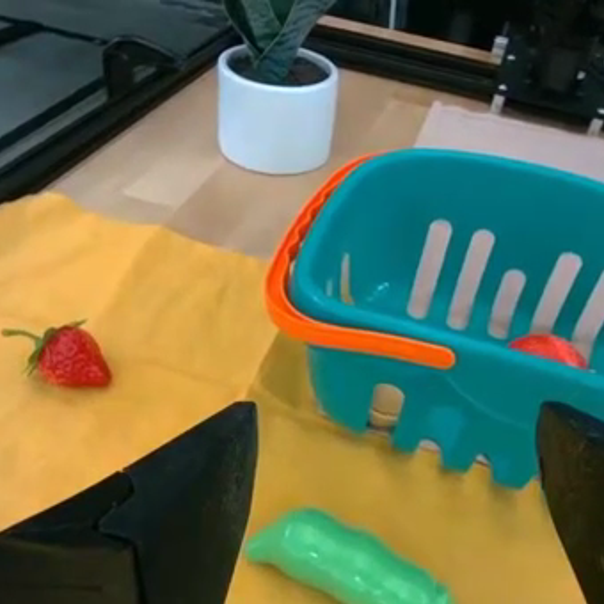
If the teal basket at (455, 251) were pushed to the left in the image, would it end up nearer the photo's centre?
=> yes
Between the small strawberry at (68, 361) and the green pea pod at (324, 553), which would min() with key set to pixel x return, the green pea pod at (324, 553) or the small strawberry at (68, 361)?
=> the small strawberry
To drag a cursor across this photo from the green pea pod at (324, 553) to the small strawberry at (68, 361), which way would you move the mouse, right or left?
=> left
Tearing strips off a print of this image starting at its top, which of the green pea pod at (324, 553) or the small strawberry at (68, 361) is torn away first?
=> the small strawberry
